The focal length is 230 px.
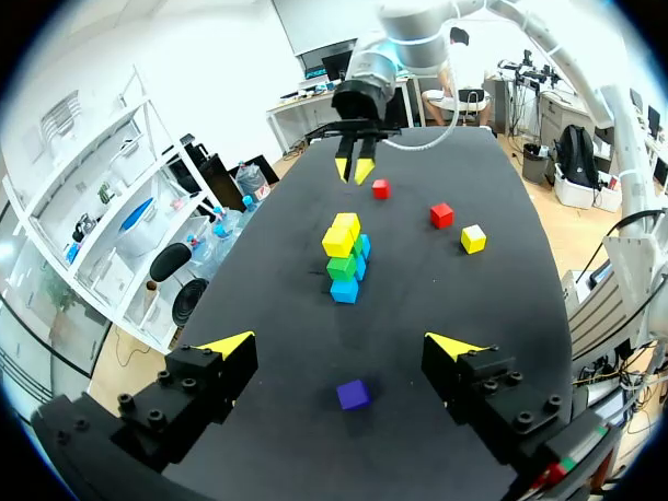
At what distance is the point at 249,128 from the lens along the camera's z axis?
7.802ft

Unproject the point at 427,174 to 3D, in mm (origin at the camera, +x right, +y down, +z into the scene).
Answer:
(223, -182, 497)

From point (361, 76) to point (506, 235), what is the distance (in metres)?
0.380

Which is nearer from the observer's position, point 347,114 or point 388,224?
point 347,114

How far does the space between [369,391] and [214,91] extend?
111.40 inches

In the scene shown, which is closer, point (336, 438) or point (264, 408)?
point (336, 438)

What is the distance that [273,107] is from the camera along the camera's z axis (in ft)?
8.225

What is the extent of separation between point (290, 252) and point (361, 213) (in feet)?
0.540

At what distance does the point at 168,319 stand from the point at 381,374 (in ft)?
5.190

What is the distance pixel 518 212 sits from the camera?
0.340 metres

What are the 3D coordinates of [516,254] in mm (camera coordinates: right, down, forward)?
(299, 6, 292)

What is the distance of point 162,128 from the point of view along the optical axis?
1414 mm

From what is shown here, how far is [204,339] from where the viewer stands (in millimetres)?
367

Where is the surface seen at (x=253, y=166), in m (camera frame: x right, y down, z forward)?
(-0.777, -0.807, 2.026)

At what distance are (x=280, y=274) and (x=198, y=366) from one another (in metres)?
0.367

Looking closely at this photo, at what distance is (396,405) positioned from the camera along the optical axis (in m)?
0.221

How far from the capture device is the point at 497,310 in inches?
9.91

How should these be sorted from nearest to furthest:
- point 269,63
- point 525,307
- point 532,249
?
point 525,307 < point 532,249 < point 269,63

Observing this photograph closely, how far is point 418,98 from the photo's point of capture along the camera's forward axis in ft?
6.629

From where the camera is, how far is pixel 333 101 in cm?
30.2

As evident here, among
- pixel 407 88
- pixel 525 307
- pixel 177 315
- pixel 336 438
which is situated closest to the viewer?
pixel 336 438

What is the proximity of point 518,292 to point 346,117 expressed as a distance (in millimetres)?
386
